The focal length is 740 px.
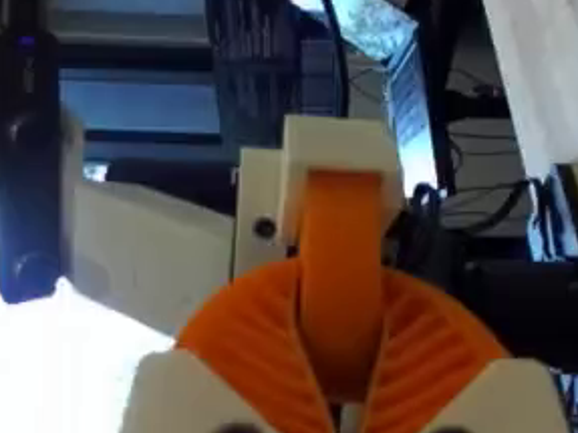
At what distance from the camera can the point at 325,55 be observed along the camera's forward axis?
206.1 centimetres

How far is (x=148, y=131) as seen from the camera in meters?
3.54

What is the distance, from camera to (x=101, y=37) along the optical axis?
11.808 ft

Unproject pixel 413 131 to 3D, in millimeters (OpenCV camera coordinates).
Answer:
(195, -132, 1142)

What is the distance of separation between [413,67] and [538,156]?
2.034ft

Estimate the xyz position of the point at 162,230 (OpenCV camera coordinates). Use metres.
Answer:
(-0.052, 0.006, 0.309)

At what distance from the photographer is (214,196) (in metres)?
0.34

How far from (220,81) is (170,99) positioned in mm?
1548

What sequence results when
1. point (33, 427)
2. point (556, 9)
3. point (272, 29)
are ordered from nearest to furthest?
point (556, 9), point (272, 29), point (33, 427)

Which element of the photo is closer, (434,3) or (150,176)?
(150,176)

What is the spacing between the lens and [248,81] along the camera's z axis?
2147mm

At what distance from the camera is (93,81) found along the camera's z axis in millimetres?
3701

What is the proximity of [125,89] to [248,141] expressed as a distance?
5.063 feet

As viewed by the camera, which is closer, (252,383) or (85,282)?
(252,383)

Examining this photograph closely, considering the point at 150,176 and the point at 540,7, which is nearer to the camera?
the point at 150,176

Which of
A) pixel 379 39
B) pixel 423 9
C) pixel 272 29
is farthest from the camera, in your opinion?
pixel 272 29

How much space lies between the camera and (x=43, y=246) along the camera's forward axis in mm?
339

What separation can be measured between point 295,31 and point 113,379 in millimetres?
1361

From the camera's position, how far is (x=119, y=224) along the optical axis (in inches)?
12.59

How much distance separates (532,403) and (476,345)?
0.02 meters

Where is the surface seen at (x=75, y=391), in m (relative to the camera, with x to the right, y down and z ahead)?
(-0.727, 0.600, 2.529)

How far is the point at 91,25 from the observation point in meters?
3.58

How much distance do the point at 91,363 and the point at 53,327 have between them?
209mm
